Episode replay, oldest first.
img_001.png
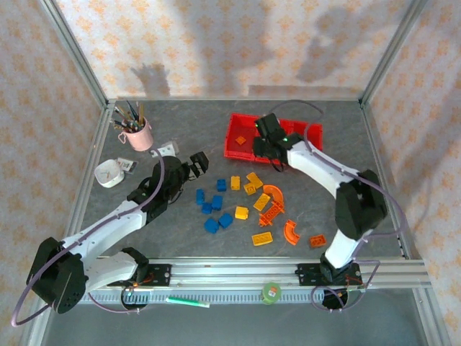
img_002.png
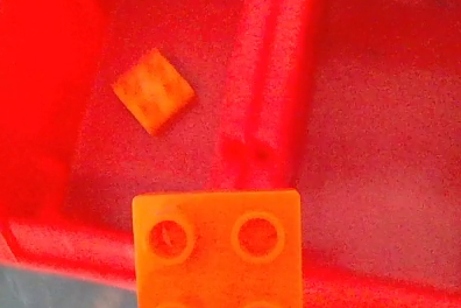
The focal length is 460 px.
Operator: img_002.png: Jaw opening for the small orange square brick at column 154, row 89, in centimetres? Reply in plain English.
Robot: 3.2 cm or so.
